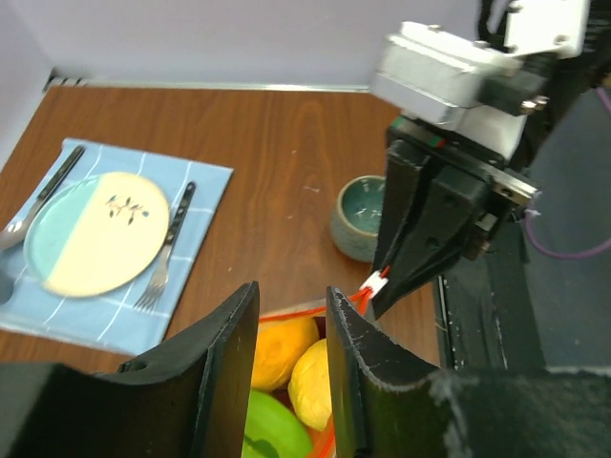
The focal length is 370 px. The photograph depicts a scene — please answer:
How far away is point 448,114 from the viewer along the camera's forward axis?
138mm

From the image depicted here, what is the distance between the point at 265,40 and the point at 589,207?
2.009 feet

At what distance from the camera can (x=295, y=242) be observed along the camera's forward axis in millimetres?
547

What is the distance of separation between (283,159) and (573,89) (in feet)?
1.515

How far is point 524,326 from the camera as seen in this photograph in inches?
18.81

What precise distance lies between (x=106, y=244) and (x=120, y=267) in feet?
0.155

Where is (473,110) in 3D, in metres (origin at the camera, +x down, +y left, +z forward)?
(-0.057, -0.076, 0.174)

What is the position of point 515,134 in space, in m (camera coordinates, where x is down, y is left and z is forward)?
(-0.046, -0.096, 0.174)

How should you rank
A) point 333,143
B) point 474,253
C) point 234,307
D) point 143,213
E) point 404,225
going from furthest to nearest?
1. point 333,143
2. point 143,213
3. point 474,253
4. point 404,225
5. point 234,307

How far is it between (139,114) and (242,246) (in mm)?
346

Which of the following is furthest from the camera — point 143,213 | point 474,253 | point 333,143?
point 333,143

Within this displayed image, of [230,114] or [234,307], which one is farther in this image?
[230,114]

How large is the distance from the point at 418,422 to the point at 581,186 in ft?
2.270

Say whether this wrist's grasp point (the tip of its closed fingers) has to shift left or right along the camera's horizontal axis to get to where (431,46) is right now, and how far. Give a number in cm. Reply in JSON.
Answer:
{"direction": "right", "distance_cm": 5.2}

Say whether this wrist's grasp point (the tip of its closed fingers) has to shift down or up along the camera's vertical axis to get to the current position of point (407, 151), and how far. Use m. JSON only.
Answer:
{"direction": "up", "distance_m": 0.067}

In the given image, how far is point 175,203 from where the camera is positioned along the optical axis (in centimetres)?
57.6

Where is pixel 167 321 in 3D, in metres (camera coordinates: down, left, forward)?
(0.117, 0.189, 0.487)

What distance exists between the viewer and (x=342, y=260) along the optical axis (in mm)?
533

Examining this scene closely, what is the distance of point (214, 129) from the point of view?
659 mm

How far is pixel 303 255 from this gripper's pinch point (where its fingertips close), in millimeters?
390

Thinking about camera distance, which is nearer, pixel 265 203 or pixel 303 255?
pixel 303 255

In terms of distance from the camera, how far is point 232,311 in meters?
0.110

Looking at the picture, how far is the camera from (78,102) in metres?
0.697

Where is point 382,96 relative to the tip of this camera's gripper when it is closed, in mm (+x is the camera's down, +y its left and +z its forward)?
(-80, -37, 4)

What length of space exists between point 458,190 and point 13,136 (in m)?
0.785

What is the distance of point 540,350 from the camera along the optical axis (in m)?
0.463
